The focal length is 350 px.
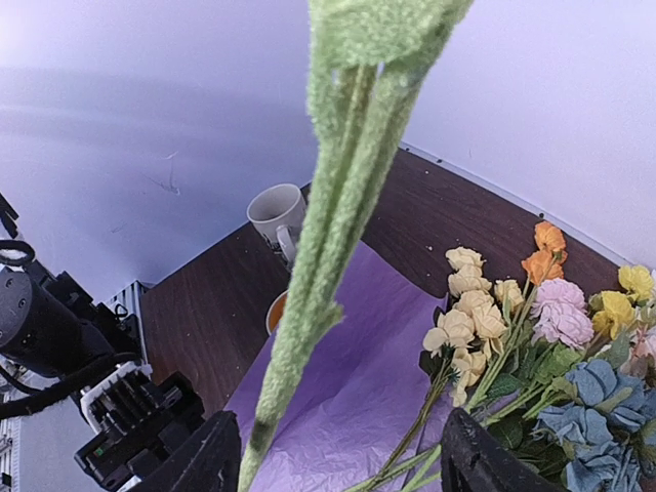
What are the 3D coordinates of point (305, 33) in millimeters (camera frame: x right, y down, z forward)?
(-60, -467, 676)

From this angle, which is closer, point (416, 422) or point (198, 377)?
point (416, 422)

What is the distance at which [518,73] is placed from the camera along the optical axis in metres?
0.416

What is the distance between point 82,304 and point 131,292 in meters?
0.553

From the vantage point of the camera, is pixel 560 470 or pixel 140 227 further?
pixel 140 227

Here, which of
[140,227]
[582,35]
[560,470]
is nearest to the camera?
[560,470]

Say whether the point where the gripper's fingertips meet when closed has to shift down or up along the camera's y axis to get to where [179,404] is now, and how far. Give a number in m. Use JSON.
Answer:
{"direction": "down", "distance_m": 0.057}

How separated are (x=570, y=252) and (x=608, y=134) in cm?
19.1

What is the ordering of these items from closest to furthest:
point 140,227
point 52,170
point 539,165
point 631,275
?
point 631,275, point 539,165, point 52,170, point 140,227

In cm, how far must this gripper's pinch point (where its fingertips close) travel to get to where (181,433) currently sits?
15.4

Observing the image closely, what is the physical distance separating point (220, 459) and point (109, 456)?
6.14 inches

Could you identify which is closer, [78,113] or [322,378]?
[322,378]

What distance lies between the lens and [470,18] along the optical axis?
16.63 inches

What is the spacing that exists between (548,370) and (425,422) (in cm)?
15.5

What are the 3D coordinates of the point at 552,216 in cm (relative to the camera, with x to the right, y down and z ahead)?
(37.5, -4.6, 51.2)

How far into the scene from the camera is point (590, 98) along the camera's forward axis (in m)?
0.333

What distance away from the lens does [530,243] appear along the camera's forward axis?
1.605 ft

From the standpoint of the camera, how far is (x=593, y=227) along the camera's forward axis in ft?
1.439

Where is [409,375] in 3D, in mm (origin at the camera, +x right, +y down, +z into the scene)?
(96, 166, 410)

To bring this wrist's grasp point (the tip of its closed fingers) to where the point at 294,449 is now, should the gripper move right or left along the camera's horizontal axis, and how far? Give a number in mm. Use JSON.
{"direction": "left", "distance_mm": 48}

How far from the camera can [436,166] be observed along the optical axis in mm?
704

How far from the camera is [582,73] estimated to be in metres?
0.322

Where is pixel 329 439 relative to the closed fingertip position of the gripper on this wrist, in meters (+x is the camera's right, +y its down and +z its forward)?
(-0.006, 0.182, 0.284)

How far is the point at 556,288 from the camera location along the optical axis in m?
0.359

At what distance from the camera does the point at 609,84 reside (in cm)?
29.7

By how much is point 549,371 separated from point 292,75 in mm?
735
